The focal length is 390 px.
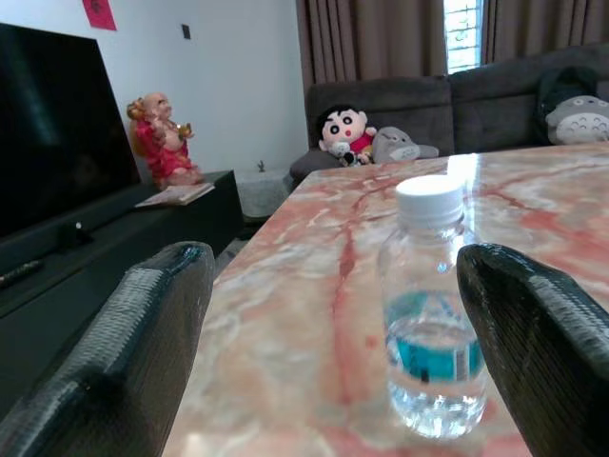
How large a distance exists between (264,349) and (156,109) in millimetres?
1529

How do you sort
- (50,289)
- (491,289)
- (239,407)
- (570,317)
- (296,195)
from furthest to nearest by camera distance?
(50,289) → (296,195) → (239,407) → (491,289) → (570,317)

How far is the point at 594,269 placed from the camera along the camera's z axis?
1.091 feet

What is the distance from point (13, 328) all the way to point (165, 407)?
0.959 meters

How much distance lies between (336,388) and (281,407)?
3.8cm

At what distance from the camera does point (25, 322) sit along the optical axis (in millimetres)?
825

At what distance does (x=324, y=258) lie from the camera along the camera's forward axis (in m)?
0.443

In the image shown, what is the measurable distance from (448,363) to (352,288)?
0.583ft

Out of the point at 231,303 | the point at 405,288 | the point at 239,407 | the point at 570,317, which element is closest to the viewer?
the point at 570,317

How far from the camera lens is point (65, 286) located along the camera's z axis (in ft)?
3.021

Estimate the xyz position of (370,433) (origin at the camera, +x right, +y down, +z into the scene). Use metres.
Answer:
(0.036, 0.118, 0.218)

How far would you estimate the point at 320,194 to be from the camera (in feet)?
2.318

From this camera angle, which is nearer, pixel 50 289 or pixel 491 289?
pixel 491 289

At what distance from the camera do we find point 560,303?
6.4 cm

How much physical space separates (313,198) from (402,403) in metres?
0.491

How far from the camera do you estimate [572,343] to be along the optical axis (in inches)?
2.33

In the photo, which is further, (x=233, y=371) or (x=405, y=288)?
(x=233, y=371)

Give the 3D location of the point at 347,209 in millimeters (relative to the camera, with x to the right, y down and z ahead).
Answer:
(62, -26, 597)

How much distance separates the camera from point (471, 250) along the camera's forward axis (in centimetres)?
9.5

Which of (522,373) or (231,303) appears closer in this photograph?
(522,373)

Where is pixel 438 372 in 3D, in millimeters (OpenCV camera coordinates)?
(68, 76, 198)

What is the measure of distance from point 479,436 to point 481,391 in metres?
0.023

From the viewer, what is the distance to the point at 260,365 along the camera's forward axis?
0.290 m
